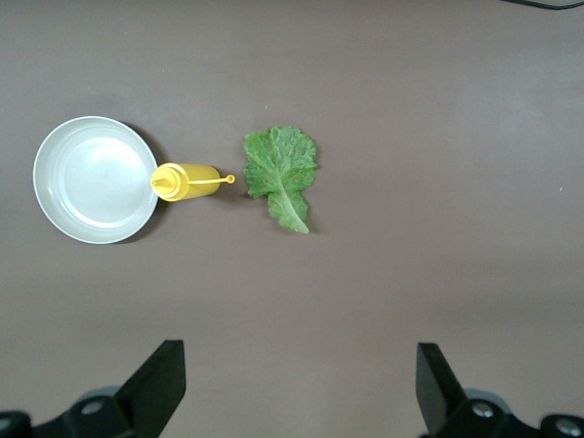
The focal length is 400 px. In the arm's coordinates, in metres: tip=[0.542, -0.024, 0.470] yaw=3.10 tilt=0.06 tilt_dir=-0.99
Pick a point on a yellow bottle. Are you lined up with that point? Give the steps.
Yellow bottle: pixel (174, 181)
Going straight down, the gripper lands at: (330, 224)
Gap right in the picture ≈ -0.184 m
Gap up in the picture ≈ 0.072 m
Picture right, in the arm's axes = (cos(yaw), sin(yaw)) = (cos(3.10), sin(3.10)) = (-0.999, 0.042)
Picture up, in the arm's axes = (-sin(yaw), cos(yaw)) = (-0.042, -0.999)
Move = gap right × picture right + gap up × picture up = -0.184 × (-0.999, 0.042) + 0.072 × (-0.042, -0.999) = (0.181, -0.080) m
New position = tip + move = (0.542, -0.024) + (0.181, -0.080) = (0.723, -0.104) m
Length of the move = √(0.181² + (-0.080)²) = 0.198 m
Lined up (within 0.02 m)? 0.198 ≥ 0.02, so no
